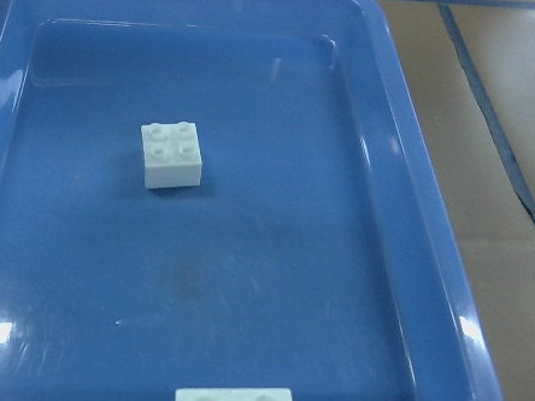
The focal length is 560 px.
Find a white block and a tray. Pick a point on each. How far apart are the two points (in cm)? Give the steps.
White block: at (170, 145), depth ≈ 32.0 cm
Tray: at (68, 293), depth ≈ 28.5 cm
Offset across the image ≈ 9.6 cm
Depth offset = 32.0 - 28.5 = 3.5 cm
Total distance = sqrt(offset across the image^2 + depth offset^2) = sqrt(9.6^2 + 3.5^2) = 10.2 cm
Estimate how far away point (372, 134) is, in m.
0.348
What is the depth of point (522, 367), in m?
0.280
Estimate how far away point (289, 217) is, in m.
0.322
